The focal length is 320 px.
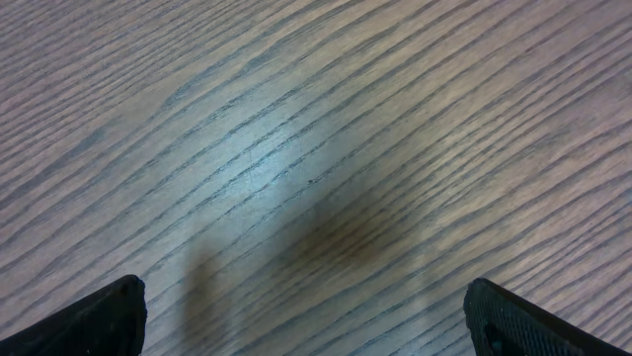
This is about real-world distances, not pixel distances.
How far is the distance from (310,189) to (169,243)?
2.73 inches

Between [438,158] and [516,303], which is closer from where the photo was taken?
[516,303]

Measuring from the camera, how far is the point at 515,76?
15.6 centimetres

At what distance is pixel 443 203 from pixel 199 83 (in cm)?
12.9

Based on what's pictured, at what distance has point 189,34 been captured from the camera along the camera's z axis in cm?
15.4

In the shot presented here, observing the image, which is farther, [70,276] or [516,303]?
[70,276]

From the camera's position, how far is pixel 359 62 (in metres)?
0.155

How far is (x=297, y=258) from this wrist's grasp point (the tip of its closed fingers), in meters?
0.053

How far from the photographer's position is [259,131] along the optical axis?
151 mm

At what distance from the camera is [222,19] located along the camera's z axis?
0.510ft

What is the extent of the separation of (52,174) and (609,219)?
264 millimetres

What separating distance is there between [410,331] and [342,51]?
5.32 inches

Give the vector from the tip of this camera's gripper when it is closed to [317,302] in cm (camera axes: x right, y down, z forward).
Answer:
(0.2, 2.2, 5.1)

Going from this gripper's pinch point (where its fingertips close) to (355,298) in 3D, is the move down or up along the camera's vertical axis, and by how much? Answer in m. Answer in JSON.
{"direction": "down", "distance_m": 0.021}

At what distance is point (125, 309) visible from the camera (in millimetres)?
84

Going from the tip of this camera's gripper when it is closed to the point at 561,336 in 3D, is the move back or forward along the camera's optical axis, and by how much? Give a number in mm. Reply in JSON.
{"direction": "back", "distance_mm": 33}

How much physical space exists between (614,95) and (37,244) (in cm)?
28.4

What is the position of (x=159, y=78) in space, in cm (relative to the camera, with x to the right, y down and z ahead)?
(-7.3, -4.7, 15.2)

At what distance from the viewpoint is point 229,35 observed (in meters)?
0.155

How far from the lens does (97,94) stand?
0.151 m

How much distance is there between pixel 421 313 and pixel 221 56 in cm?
15.3

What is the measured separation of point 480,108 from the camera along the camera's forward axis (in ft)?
0.507

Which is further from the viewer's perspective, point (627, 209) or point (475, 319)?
point (627, 209)

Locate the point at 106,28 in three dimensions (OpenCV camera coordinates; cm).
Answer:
(-10.0, -7.2, 15.4)

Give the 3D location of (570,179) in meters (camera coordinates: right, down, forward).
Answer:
(0.124, 0.001, 0.153)
